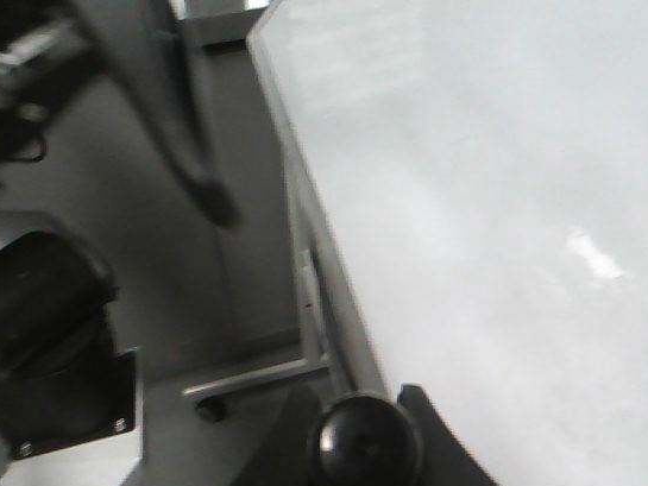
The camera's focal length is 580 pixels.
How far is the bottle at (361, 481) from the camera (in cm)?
7.0
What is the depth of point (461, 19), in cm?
43.4
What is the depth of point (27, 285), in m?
0.362
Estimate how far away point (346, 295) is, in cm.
42.4
